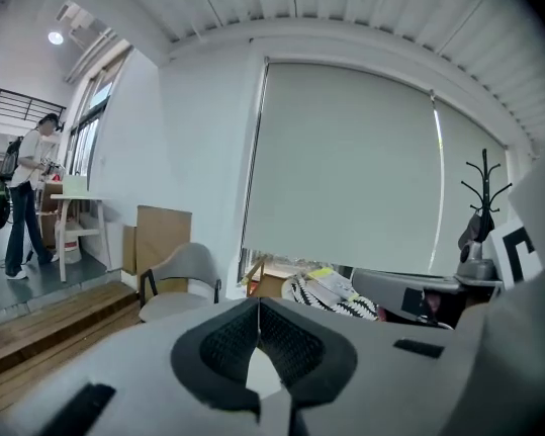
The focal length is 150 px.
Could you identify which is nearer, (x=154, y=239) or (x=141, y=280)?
(x=141, y=280)

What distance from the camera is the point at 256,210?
121.4 cm

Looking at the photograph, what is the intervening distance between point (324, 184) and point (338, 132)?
45.5 cm

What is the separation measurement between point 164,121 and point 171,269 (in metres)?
1.319

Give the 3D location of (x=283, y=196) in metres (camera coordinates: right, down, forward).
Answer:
(0.087, -0.165, 1.184)

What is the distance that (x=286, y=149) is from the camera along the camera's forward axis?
1163 mm

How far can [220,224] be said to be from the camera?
3.395 feet

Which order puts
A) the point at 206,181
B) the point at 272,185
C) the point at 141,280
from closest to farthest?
1. the point at 141,280
2. the point at 206,181
3. the point at 272,185

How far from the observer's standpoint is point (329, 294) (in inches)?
25.07

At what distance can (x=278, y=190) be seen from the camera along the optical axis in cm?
118.6

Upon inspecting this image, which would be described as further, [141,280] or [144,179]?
[144,179]

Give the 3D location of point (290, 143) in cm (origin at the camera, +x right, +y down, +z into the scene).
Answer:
(15.2, -59.6, 115.7)

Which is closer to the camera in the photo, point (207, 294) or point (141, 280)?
point (141, 280)

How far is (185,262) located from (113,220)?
121.2cm

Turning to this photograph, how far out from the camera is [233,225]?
1.036 metres

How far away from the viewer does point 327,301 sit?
0.611m

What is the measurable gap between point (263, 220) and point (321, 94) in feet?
3.916

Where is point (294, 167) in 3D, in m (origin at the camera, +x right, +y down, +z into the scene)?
(0.176, -0.393, 1.162)

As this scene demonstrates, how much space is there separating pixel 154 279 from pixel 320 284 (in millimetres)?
1024

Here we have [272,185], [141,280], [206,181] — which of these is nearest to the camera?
[141,280]

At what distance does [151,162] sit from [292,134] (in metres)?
1.280

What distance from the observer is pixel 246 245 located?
1237 millimetres

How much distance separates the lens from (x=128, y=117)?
1.156 metres
